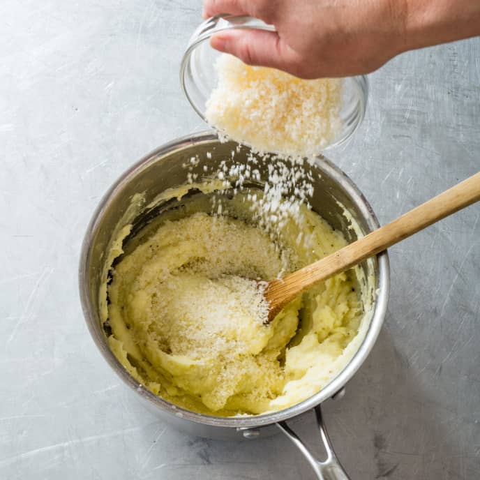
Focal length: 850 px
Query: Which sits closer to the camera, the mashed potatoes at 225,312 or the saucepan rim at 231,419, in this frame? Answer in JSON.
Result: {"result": "saucepan rim"}
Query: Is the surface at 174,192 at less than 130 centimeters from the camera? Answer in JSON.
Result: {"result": true}
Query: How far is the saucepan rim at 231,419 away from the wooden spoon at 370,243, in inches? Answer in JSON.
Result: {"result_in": 5.5}
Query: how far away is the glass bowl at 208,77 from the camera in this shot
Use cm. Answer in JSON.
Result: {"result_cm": 57.1}
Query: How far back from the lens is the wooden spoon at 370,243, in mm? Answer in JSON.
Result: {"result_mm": 540}
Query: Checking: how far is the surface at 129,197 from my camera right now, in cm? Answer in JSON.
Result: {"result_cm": 58.6}
